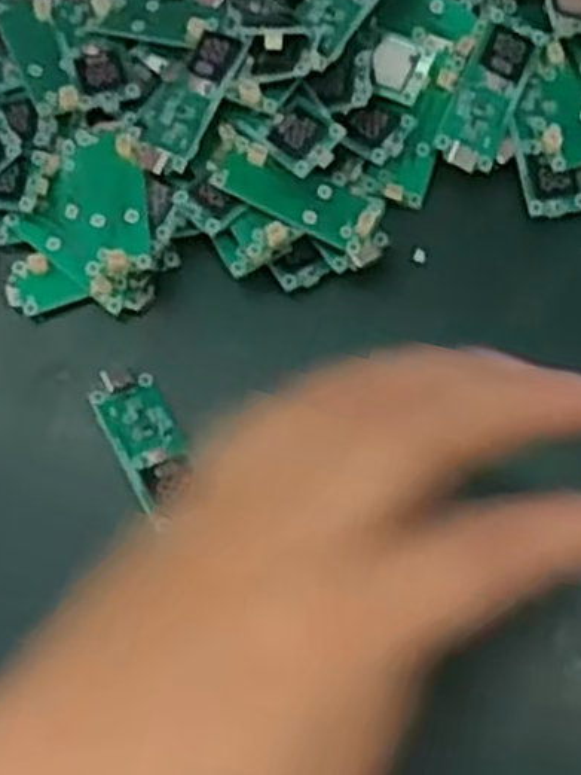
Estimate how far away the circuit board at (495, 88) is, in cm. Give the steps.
Endpoints: (511, 25), (461, 170)
Real size: about 4.6 cm
Apparent size = sqrt((511 - 461)^2 + (170 - 25)^2) = 153 px
Focal length: about 1110 px
Depth = focal length * real size / apparent size = 1110 * 4.6 / 153 = 33.4 cm
